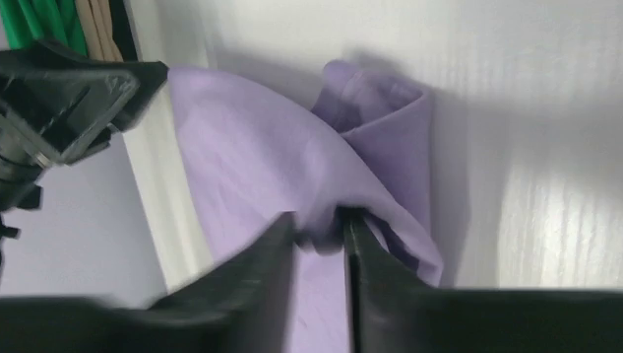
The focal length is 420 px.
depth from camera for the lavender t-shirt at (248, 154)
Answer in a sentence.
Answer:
The camera's distance to the lavender t-shirt at (248, 154) comes out to 22.1 centimeters.
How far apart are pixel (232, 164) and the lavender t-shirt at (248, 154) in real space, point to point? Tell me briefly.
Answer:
Straight-line distance, pixel (232, 164) to the lavender t-shirt at (248, 154): 2.6 centimeters.
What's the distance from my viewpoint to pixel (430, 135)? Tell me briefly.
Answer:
Pixel (430, 135) is at a depth of 17.7 centimeters.
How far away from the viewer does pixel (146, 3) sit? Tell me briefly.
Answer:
Pixel (146, 3) sits 42.4 centimeters from the camera.
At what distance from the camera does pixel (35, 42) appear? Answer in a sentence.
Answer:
From where the picture was taken, pixel (35, 42) is about 35.0 centimeters away.
